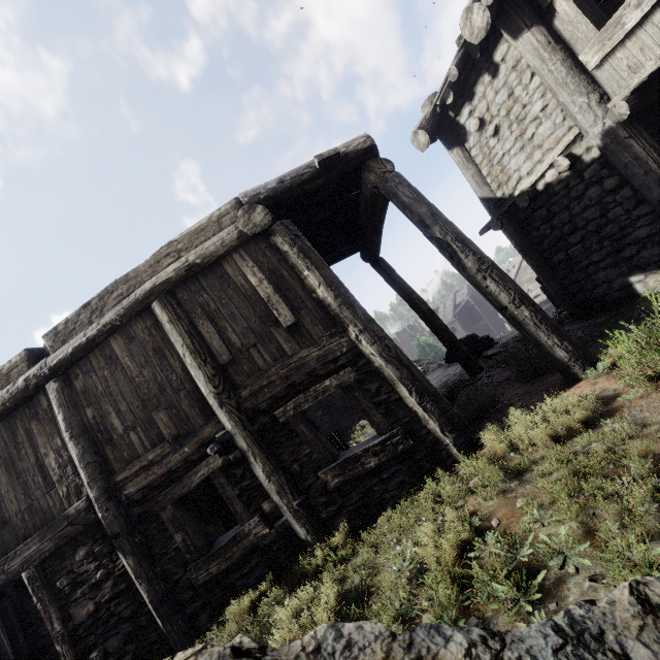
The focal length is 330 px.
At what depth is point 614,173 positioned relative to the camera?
5719 millimetres

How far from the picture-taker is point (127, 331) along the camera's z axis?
5695 millimetres

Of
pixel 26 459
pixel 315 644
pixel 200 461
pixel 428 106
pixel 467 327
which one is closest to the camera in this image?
pixel 315 644

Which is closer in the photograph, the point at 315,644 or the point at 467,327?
the point at 315,644

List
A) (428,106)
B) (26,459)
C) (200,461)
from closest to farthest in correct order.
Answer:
(200,461) < (26,459) < (428,106)

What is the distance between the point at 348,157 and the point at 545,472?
5.20m

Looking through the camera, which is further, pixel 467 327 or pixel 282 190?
pixel 467 327

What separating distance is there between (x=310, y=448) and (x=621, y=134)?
23.1 ft

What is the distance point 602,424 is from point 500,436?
1.31 metres

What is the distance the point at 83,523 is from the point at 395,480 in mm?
4969

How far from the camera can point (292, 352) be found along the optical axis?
5.25 meters

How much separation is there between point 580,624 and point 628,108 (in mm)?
7064

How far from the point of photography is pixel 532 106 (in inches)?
250

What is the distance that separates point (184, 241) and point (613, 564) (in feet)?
21.2

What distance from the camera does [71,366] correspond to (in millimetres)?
5777

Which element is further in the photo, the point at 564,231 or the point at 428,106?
the point at 428,106

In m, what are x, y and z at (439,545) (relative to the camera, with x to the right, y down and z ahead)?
(1.05, 2.06, 3.17)

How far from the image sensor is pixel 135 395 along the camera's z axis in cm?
551

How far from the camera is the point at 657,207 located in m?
5.38

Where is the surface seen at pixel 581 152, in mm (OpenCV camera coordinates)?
(4560, -3230, 5992)

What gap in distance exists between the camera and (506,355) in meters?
7.95

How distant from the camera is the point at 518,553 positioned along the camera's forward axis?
2.58 metres

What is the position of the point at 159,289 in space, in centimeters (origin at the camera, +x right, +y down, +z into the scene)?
(-292, -70, 564)
